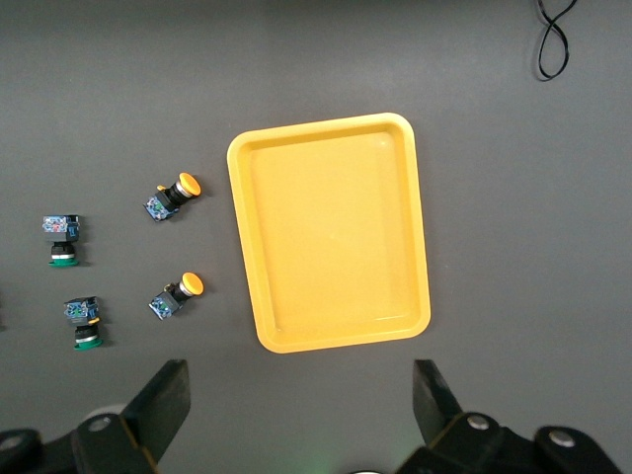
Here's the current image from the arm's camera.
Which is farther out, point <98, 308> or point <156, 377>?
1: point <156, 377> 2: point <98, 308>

2

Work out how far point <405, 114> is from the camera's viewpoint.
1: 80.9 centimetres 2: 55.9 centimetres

2

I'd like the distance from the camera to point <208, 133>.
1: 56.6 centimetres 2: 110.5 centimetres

1

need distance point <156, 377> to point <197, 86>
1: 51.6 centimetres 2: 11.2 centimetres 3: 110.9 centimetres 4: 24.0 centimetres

1

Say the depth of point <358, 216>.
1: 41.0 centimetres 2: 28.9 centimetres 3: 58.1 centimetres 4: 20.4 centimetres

3

